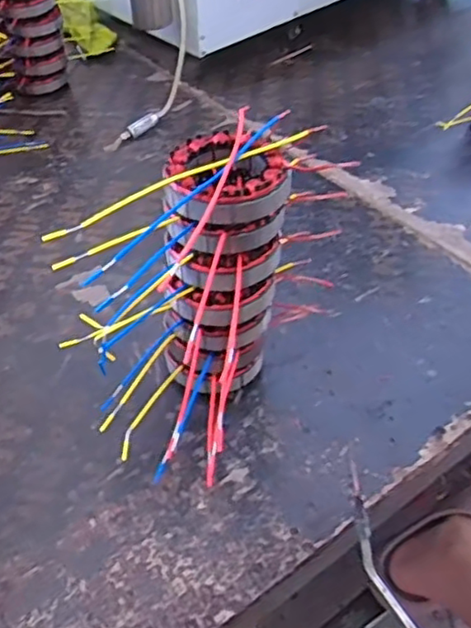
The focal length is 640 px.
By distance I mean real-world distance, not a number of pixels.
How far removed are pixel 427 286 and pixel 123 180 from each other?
0.386 metres

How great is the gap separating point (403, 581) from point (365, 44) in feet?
2.569

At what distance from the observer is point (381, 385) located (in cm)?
58.7

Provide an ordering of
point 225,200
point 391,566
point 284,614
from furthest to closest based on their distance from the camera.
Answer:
point 284,614 > point 391,566 > point 225,200

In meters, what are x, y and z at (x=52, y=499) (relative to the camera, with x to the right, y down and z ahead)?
(-0.143, 0.142, 0.506)

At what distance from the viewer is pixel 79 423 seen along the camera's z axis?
555 mm

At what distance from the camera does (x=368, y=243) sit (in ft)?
2.303

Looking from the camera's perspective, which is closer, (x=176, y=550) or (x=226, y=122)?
(x=176, y=550)

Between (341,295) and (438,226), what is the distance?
0.154m

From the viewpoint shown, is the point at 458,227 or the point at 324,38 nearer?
the point at 458,227

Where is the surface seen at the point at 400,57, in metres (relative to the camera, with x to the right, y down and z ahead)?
(0.270, -0.422, 1.046)

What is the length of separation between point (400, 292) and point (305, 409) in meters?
0.172

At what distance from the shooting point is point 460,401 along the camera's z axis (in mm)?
576

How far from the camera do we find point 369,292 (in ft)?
2.164

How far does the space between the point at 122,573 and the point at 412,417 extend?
262mm

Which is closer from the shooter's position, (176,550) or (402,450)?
(176,550)

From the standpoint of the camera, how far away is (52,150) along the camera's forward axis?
0.843 m

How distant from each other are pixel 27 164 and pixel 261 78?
40.2cm

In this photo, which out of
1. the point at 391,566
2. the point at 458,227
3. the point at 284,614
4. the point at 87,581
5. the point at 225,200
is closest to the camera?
the point at 225,200

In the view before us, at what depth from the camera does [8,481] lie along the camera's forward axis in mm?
514

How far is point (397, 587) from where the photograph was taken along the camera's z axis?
0.816m

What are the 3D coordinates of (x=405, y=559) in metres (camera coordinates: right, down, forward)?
(0.188, 0.273, 0.802)

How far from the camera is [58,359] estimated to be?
599mm
